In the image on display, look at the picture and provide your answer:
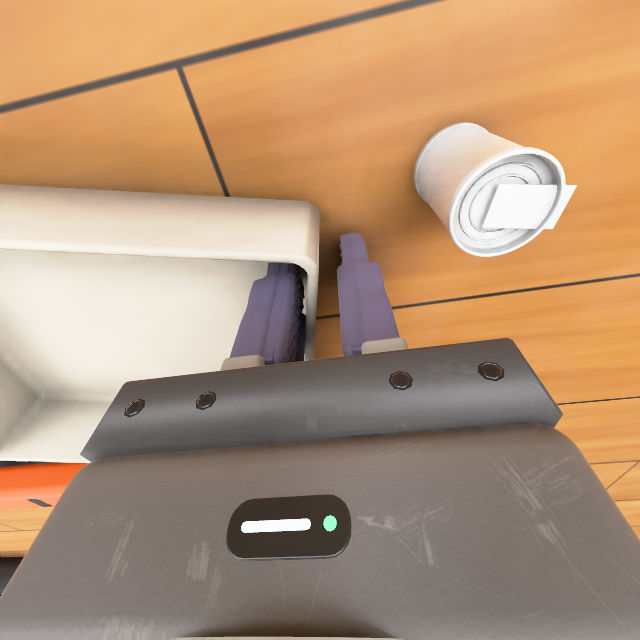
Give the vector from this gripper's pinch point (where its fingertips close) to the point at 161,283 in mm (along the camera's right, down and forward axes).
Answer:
(-90, 8, 15)

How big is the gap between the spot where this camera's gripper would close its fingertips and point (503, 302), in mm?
116

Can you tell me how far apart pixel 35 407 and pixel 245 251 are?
0.254m

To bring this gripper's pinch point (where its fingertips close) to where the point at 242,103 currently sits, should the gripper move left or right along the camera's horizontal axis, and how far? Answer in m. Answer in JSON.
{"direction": "left", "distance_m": 0.031}

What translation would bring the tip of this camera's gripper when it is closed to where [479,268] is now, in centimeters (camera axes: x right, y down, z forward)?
(8.8, 0.0, 1.3)

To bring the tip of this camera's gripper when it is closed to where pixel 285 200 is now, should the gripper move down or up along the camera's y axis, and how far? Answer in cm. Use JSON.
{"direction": "up", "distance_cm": 2.6}

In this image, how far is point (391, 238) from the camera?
153 mm

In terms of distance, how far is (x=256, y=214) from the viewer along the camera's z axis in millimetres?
122

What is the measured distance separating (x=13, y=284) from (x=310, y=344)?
17.7 cm

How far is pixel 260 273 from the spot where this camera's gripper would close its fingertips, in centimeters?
3.5

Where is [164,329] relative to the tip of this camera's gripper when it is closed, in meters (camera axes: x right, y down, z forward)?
(-0.100, 0.035, 0.039)

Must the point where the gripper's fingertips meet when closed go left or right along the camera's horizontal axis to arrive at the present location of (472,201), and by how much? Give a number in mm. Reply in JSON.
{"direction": "right", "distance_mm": 48}

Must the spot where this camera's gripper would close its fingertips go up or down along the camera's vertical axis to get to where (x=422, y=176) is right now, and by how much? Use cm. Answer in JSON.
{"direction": "up", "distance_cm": 3.1}

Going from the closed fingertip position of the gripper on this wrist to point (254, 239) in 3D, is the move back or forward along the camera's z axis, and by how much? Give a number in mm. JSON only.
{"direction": "back", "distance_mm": 46}

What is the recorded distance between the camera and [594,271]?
165mm

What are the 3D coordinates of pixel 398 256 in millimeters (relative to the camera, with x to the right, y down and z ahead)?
(42, -34, 160)

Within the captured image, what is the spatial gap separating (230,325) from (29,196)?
0.106m

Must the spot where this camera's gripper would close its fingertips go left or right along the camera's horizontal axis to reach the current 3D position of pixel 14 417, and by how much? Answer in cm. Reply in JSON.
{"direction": "left", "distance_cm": 22.4}

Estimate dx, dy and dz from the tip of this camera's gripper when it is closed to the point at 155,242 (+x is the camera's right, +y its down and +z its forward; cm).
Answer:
(-5.6, 0.3, -5.1)

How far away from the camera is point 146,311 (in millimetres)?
180
